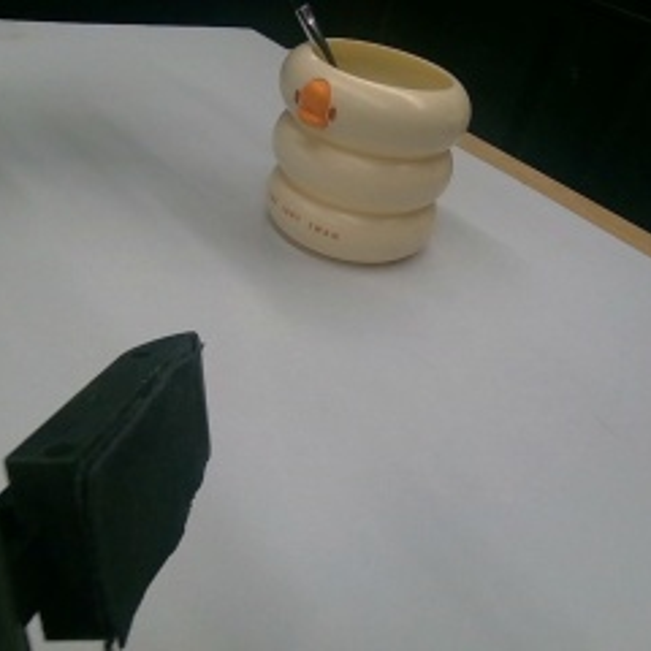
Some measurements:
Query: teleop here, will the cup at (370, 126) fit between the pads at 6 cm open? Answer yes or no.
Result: no
